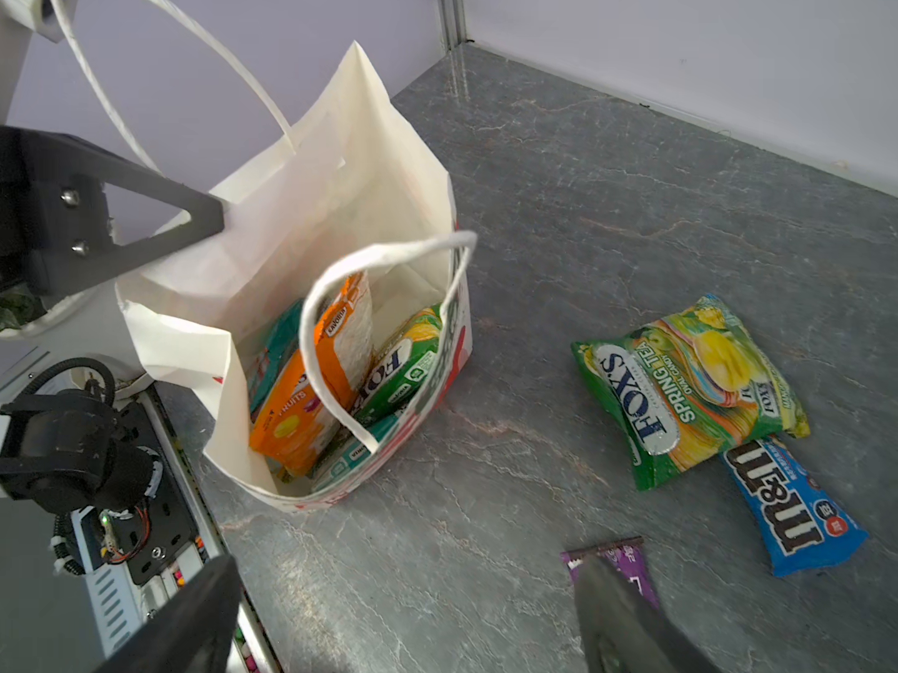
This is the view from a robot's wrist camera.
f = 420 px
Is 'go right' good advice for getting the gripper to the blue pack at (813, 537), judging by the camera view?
yes
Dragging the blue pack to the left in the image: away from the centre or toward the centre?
toward the centre
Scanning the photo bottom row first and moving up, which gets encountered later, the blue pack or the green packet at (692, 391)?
the green packet
